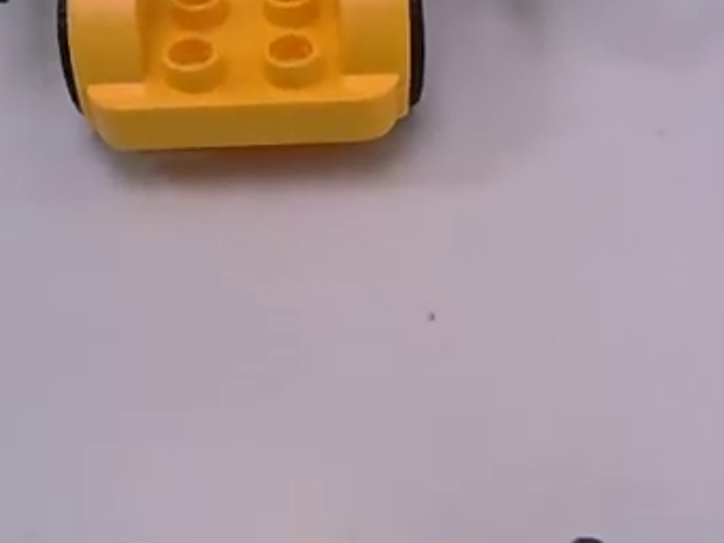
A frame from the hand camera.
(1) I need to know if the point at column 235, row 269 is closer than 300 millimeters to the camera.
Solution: Yep
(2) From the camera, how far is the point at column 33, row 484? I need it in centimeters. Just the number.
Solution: 11.5
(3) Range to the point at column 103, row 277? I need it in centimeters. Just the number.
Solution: 13.7
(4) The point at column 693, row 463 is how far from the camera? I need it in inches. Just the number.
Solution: 4.7
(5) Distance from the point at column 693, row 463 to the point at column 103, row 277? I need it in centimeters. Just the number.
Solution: 9.5
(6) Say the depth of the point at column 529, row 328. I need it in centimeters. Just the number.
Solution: 13.2
